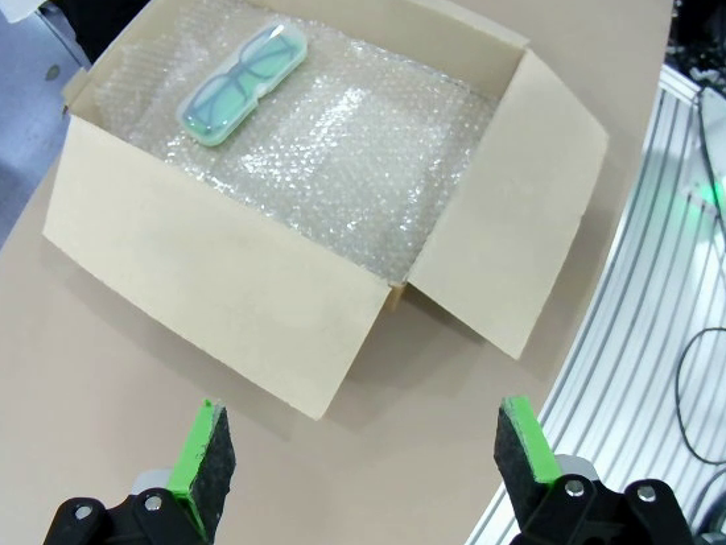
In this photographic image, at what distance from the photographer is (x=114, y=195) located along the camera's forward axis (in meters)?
0.38

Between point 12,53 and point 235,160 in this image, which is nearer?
point 235,160

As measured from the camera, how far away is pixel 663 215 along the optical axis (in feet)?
2.04

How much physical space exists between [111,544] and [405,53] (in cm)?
50.6

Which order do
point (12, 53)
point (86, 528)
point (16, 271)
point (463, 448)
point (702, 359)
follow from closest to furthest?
point (86, 528) → point (463, 448) → point (16, 271) → point (702, 359) → point (12, 53)

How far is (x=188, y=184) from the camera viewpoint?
360mm

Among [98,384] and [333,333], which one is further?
[98,384]

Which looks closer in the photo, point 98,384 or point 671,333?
point 98,384

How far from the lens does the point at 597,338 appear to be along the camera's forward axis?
0.58 m

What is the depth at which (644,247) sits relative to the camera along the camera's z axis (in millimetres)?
608

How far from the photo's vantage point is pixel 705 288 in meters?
0.59

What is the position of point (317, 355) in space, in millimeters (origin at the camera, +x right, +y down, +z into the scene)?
(-34, 63, 360)

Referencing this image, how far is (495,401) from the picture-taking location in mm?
416

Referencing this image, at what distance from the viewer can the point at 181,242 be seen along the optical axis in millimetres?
372

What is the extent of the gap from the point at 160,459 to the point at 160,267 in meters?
0.18

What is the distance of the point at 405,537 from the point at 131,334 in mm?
326

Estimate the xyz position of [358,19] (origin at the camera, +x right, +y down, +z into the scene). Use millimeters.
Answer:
(-3, -271, 464)

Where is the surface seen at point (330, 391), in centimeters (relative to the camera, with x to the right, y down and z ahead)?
(-2.5, 9.2, 36.4)

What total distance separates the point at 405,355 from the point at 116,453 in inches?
11.73

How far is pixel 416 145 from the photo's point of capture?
1.520 feet

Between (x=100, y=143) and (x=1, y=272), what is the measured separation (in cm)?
23.1

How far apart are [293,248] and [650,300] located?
516mm

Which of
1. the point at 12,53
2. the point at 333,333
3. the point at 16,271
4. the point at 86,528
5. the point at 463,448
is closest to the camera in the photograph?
the point at 86,528
